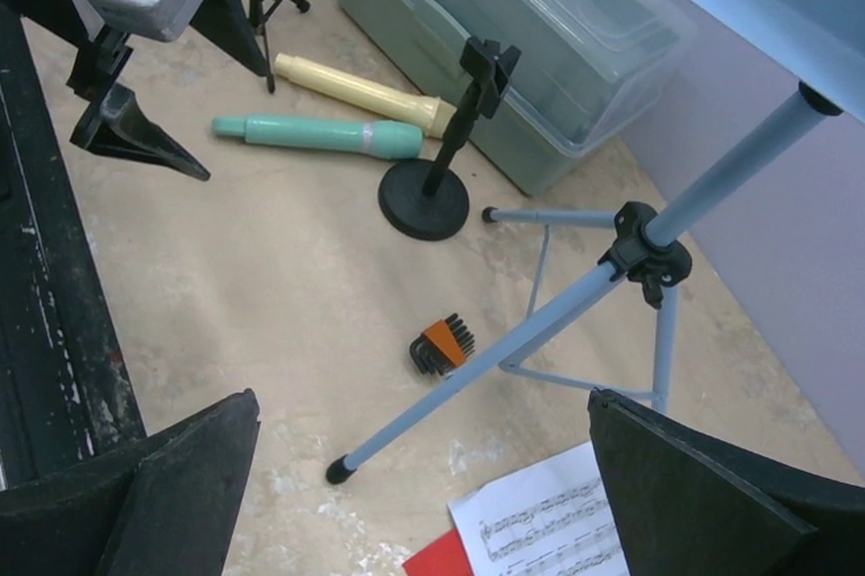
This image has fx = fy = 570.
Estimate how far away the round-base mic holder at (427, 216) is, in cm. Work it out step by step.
Actual size ≈ 10.7 cm
Edges: (382, 179), (465, 220)
Apparent size = √((465 − 382)² + (220 − 179)²) = 93 px
Depth = focal length × actual size ÷ apparent size = 570 × 10.7 ÷ 93 = 65.6 cm
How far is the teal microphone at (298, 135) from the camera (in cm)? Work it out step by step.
Actual size ≈ 23.5 cm
Edges: (213, 131), (423, 141)
Apparent size = √((423 − 213)² + (141 − 131)²) = 210 px
Depth = focal length × actual size ÷ apparent size = 570 × 23.5 ÷ 210 = 63.8 cm
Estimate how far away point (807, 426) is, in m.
0.69
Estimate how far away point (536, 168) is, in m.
0.69
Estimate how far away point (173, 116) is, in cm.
64.0
